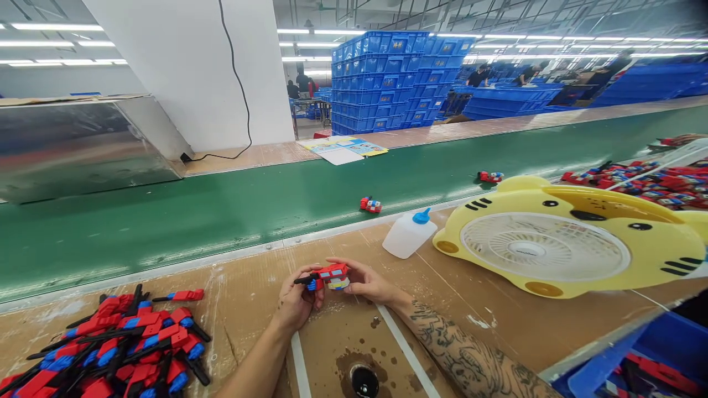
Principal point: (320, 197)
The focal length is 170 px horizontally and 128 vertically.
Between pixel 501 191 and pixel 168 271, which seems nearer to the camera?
pixel 501 191

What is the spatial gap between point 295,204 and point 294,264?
0.472 m

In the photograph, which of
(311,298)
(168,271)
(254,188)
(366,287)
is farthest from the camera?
(254,188)

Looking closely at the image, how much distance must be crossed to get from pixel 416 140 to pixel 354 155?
1.907 ft

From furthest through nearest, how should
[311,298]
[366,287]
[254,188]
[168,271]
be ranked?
[254,188], [168,271], [311,298], [366,287]

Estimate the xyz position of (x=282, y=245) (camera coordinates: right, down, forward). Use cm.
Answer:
(-10.4, 17.4, 47.4)

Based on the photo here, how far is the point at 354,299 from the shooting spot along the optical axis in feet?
1.165

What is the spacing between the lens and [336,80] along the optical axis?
142.4 cm

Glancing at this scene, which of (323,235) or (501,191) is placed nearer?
(501,191)

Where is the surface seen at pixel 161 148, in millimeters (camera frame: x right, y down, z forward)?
(-674, -278, 733)

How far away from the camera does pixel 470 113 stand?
2.057 metres

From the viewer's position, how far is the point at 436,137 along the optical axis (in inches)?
49.66

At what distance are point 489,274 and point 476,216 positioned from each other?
0.690 ft

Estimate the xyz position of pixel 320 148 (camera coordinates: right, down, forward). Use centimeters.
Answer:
(-0.2, -40.3, 107.9)

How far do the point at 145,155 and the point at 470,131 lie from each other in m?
2.037

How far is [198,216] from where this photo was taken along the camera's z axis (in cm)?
76.0

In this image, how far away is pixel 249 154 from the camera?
1.065 metres

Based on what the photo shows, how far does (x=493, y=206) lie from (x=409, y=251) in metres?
0.204

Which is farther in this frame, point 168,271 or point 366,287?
point 168,271

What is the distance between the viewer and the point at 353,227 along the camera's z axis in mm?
526

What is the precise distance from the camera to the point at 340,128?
1600mm

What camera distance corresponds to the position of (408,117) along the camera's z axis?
143.7 centimetres

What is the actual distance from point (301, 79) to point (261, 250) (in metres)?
6.698
